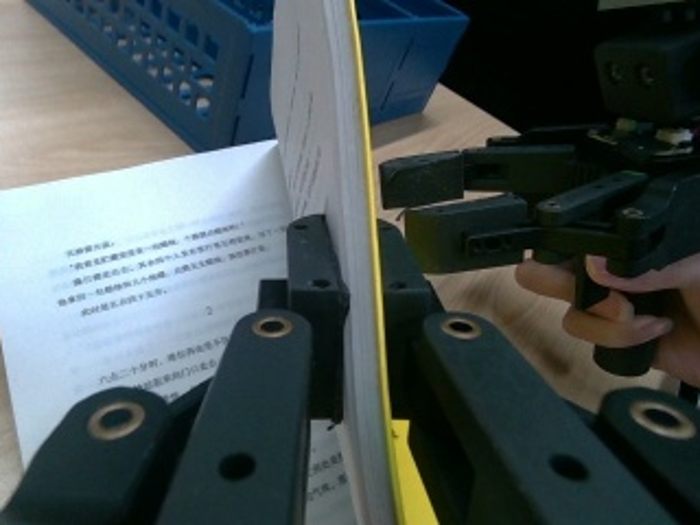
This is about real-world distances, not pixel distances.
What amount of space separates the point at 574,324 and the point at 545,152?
0.081 metres

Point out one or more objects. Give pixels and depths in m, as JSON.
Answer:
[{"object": "white page", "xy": [141, 285], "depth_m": 0.181}]

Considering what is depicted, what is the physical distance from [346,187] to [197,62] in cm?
22.7

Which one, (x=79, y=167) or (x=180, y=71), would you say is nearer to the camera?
(x=79, y=167)

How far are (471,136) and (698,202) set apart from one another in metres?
0.313

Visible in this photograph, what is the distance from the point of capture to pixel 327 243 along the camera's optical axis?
0.102 m

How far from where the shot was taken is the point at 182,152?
0.957 ft

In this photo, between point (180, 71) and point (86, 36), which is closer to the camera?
point (180, 71)

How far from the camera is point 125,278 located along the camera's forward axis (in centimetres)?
18.1

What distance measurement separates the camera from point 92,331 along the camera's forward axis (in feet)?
0.560

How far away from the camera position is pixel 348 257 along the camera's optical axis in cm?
8.5

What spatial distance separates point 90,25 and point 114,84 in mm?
45

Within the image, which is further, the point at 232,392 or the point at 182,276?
the point at 182,276

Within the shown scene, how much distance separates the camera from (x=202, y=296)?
0.606 feet

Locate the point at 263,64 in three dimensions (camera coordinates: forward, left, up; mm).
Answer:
(252, 47, 106)

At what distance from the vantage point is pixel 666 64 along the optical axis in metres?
0.171

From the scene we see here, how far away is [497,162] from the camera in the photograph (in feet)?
0.774

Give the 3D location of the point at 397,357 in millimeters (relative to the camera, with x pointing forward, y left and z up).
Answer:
(83, -8, -16)
